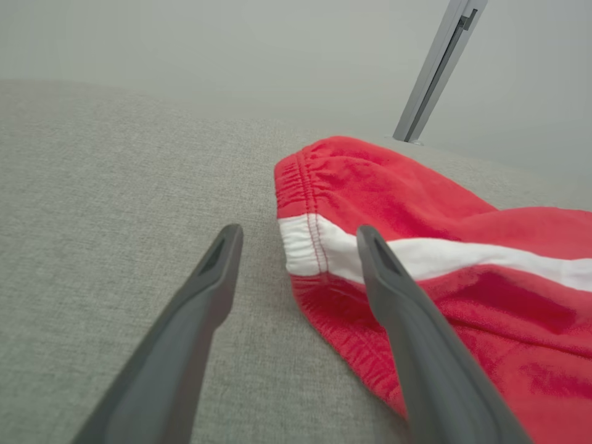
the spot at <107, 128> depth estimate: 26.2 centimetres
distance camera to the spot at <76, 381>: 12.4 centimetres
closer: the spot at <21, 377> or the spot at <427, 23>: The spot at <21, 377>
